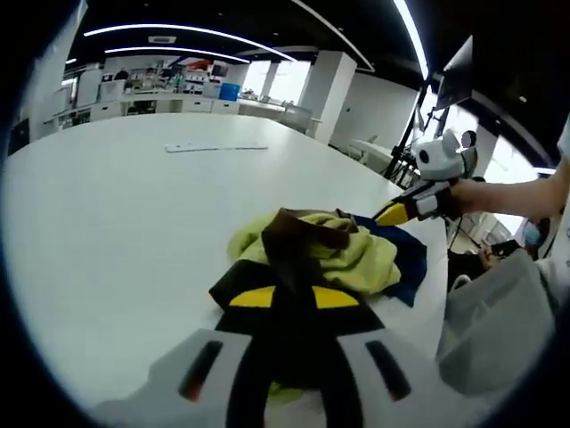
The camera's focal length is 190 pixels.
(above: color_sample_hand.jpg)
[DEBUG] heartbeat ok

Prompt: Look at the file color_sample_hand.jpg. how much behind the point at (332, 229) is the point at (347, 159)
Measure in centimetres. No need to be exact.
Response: 62

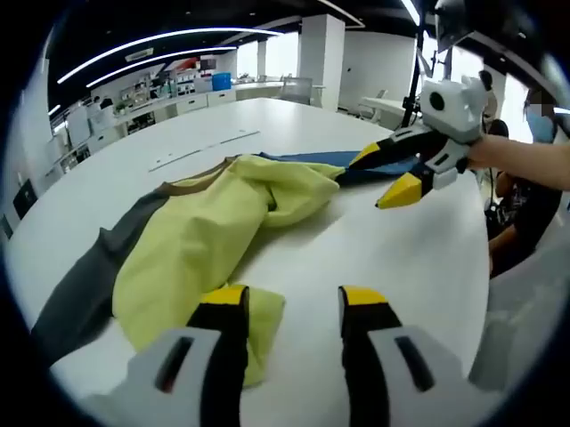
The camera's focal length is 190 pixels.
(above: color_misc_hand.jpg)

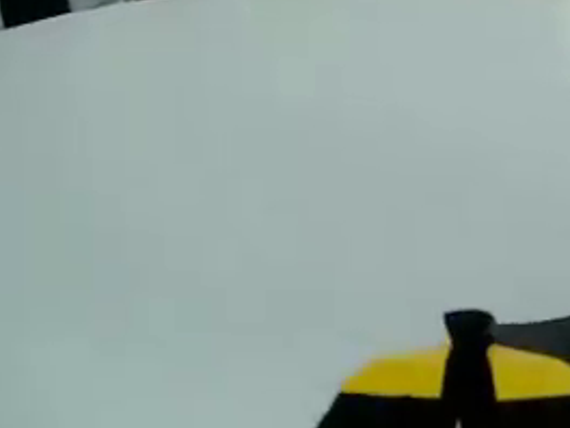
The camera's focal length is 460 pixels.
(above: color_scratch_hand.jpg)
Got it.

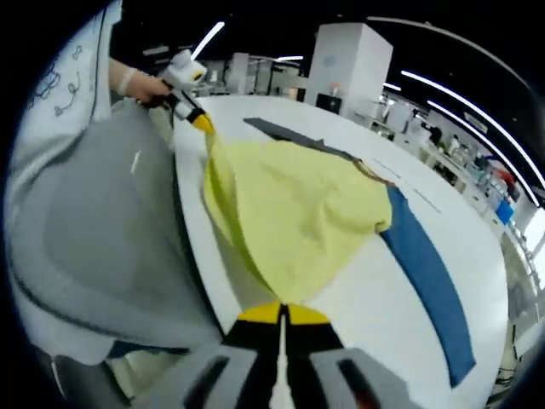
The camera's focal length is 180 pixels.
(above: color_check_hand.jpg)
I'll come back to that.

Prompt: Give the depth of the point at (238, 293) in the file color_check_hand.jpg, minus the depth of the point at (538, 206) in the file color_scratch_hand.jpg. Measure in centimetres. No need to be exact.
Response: -15

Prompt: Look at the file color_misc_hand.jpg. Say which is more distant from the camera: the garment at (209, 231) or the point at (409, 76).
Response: point at (409, 76)

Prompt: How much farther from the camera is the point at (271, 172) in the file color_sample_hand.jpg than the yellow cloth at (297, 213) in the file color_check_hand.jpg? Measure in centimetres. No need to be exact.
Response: 14

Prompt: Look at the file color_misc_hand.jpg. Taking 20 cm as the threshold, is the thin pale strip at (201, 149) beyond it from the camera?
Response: yes

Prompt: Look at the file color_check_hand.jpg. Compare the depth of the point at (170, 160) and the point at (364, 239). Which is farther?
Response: point at (170, 160)

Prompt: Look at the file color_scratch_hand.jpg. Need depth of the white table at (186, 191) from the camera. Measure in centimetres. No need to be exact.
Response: 39

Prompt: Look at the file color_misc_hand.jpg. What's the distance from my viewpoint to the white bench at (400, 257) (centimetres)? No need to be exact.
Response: 18

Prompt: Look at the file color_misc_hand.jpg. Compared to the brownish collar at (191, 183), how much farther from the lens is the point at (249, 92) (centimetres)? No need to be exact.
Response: 206

